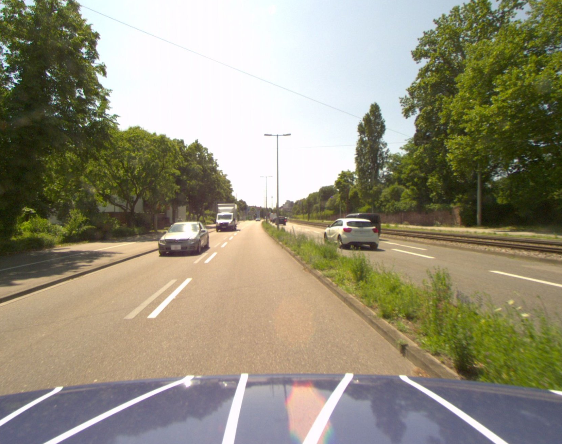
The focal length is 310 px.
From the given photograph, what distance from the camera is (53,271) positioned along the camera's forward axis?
8.81 m

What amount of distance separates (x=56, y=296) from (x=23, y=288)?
1114mm

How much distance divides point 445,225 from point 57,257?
125 ft

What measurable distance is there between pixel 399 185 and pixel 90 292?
51413 mm

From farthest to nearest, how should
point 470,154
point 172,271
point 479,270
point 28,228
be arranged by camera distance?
point 470,154, point 28,228, point 479,270, point 172,271

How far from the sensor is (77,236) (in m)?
17.3

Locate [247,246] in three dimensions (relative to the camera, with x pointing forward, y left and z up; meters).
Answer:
(17.30, 2.02, -1.37)

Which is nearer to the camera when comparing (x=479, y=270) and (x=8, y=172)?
(x=479, y=270)

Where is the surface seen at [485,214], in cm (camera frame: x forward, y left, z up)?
(3495, -2077, 77)

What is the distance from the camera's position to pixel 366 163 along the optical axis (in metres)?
62.4

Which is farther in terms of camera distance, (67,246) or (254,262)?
(67,246)

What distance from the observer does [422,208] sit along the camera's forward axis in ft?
140

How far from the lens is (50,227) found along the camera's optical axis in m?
15.5

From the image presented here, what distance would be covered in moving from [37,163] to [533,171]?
3598cm

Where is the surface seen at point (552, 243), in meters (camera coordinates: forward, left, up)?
(18.13, -14.03, -1.12)

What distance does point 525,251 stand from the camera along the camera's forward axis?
14216 mm

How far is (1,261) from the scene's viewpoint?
10206 mm

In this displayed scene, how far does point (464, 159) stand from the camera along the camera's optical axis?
29.7 m

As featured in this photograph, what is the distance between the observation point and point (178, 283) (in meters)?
7.76

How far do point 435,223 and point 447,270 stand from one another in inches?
1318

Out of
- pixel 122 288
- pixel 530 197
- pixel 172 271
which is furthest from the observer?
pixel 530 197

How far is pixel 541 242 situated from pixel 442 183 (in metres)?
20.9

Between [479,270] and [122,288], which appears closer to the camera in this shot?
[122,288]
